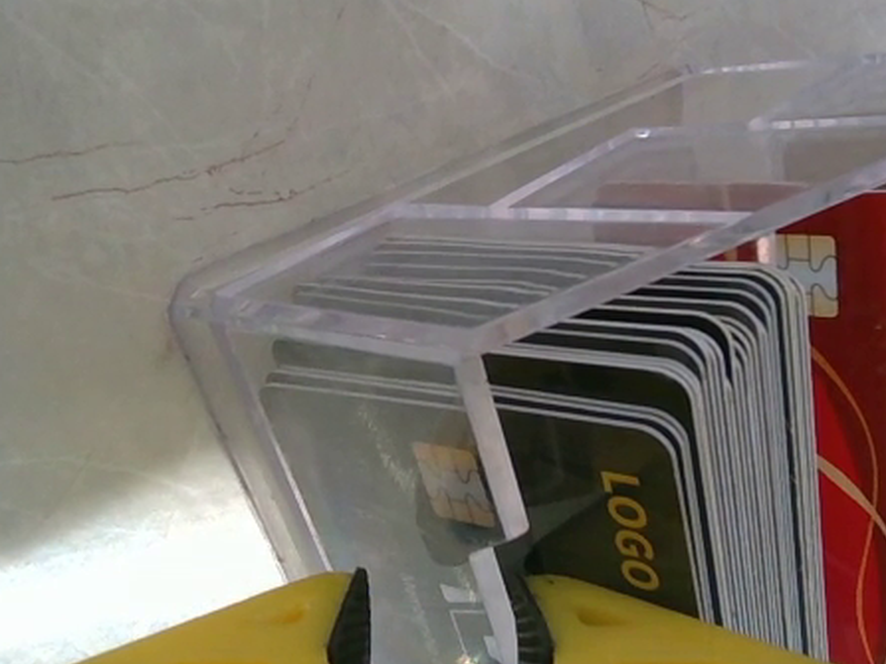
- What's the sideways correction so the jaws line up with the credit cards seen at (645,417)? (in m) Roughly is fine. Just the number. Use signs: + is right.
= +0.02
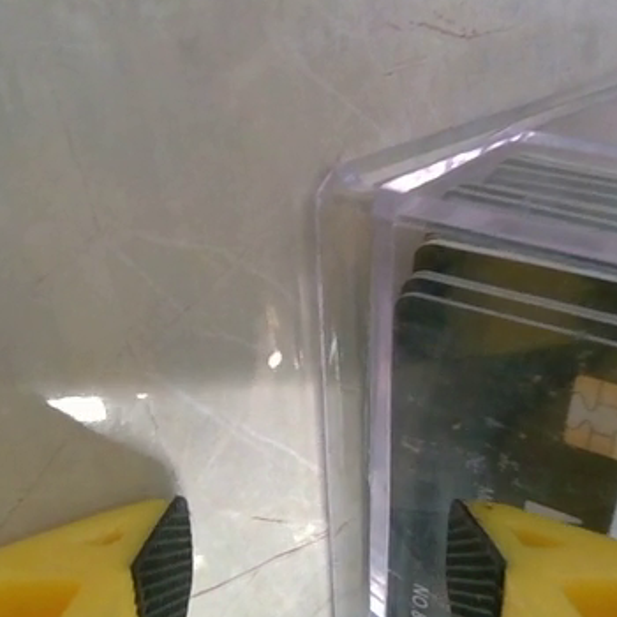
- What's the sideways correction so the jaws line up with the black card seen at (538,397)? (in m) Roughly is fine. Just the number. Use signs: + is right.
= +0.03
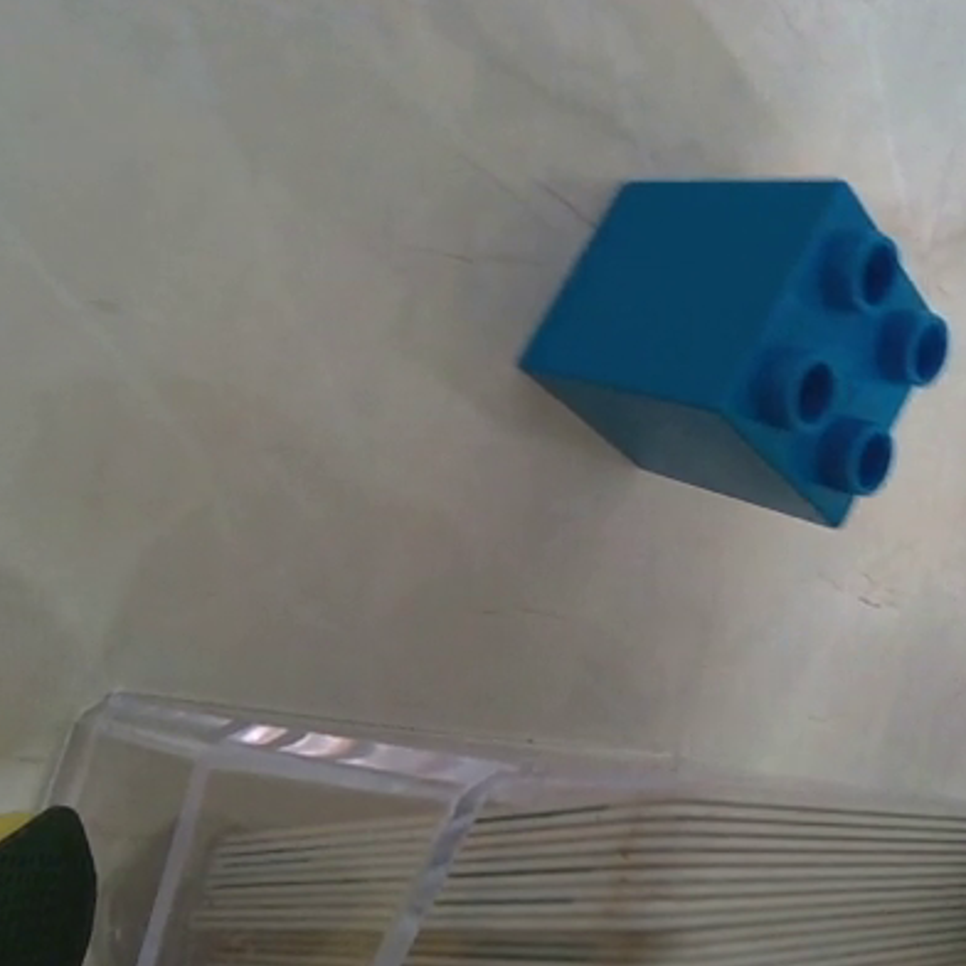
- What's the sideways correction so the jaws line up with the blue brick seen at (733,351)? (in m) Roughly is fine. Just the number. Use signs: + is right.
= +0.02
